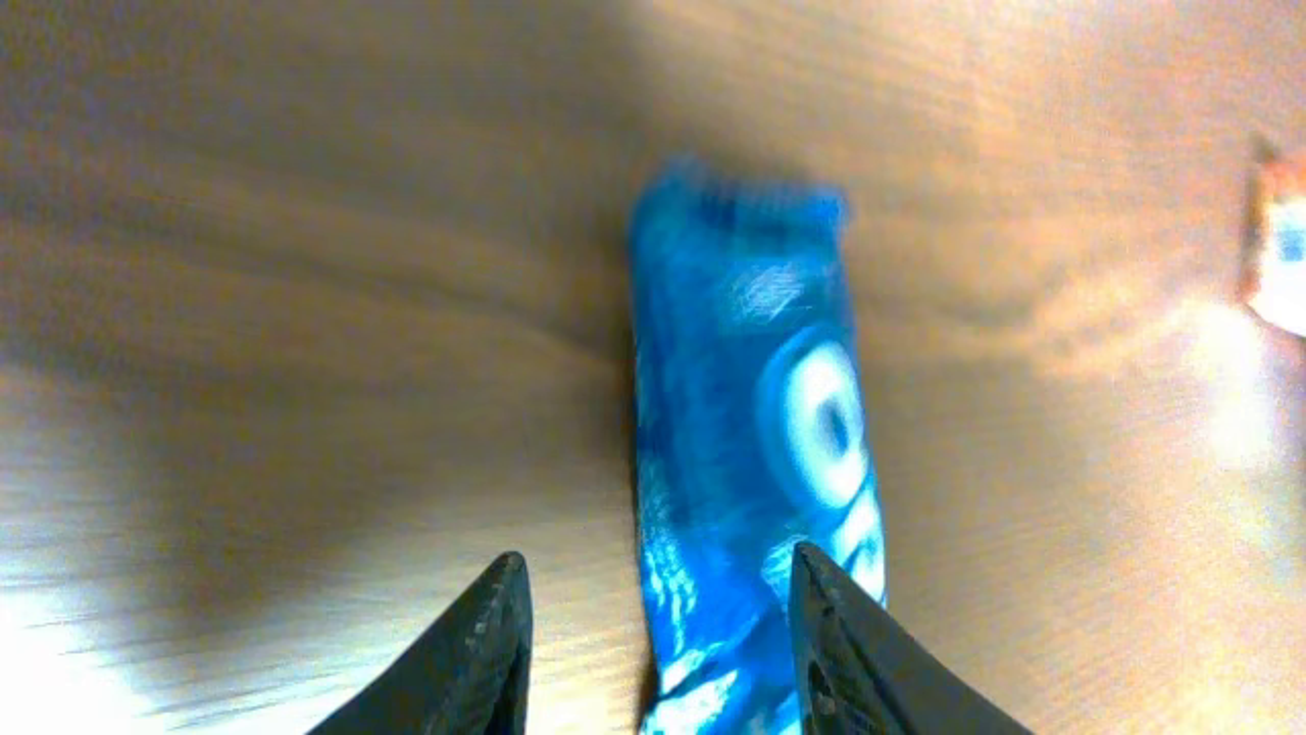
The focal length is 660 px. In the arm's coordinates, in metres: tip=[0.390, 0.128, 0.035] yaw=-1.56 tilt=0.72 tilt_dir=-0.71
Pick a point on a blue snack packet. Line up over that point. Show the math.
Blue snack packet: at (756, 462)
Where the gripper would land: (536, 555)
Gap right in the image: about 0.041 m
Gap up in the image: about 0.019 m
Image right, in the arm's axes = (cos(yaw), sin(yaw)) = (cos(-1.56), sin(-1.56)) = (0.011, -1.000)
Image up, in the arm's axes = (-sin(yaw), cos(yaw)) = (1.000, 0.011)
Move = gap right * image right + gap up * image up = 0.041 * (0.011, -1.000) + 0.019 * (1.000, 0.011) = (0.019, -0.041) m
New position = tip + move = (0.390, 0.128) + (0.019, -0.041) = (0.409, 0.087) m
Length of the move = sqrt(0.019^2 + (-0.041)^2) = 0.045 m
Lined up already (within 0.02 m)? 0.045 >= 0.02, so no
